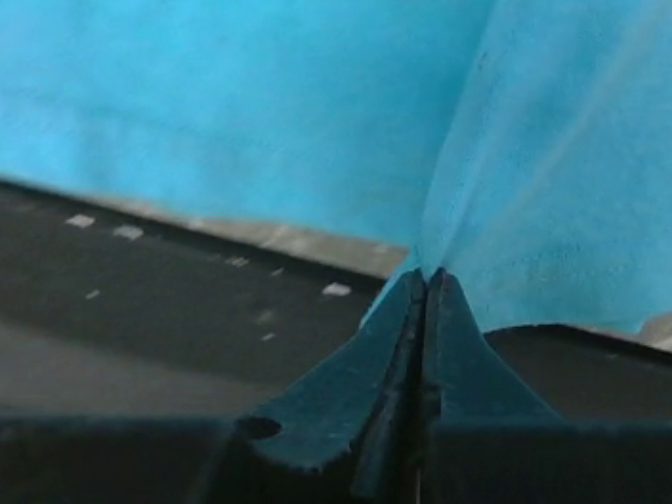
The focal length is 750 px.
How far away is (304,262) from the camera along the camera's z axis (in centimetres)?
19.4

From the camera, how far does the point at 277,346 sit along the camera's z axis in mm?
203

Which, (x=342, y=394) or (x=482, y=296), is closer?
(x=342, y=394)

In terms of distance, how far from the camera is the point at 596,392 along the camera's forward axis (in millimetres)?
208

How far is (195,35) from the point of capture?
16.9 cm

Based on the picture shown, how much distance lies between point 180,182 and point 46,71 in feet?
0.121

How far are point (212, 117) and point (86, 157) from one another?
0.103ft

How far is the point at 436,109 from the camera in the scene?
17.3 cm

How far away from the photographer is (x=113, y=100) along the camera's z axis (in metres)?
0.177

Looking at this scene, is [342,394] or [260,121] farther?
[260,121]

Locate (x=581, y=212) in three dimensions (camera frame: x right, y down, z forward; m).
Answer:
(0.061, -0.010, 0.182)

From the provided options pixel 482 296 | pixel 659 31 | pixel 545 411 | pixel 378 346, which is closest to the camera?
pixel 545 411

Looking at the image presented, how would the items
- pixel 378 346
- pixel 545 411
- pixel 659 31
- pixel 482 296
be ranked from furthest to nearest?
pixel 482 296 → pixel 659 31 → pixel 378 346 → pixel 545 411

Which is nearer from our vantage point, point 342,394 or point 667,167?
point 342,394

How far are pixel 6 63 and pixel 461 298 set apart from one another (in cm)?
11.3

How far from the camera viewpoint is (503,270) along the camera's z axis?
0.612 feet

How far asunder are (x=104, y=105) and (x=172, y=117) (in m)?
0.015

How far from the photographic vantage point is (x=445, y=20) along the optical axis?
6.46 inches

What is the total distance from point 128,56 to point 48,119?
0.023 m

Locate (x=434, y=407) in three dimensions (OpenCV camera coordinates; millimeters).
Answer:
(11, 17, 83)

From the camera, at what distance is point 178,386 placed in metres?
0.209

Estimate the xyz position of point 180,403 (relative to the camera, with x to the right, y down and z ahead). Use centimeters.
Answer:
(-4.0, 4.0, 21.2)

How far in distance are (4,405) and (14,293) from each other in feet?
0.110
